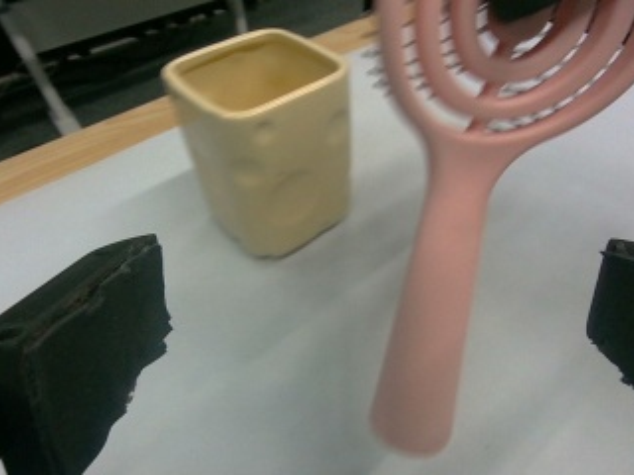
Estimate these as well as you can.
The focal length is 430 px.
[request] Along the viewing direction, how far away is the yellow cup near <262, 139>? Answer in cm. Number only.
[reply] 21.3
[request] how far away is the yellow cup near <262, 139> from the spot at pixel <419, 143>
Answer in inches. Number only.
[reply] 7.5
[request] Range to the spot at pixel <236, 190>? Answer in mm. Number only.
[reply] 239
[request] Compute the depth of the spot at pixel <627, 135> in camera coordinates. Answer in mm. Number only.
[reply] 355
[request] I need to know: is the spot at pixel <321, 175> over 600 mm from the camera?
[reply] No
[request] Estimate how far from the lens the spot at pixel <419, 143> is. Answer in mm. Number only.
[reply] 364
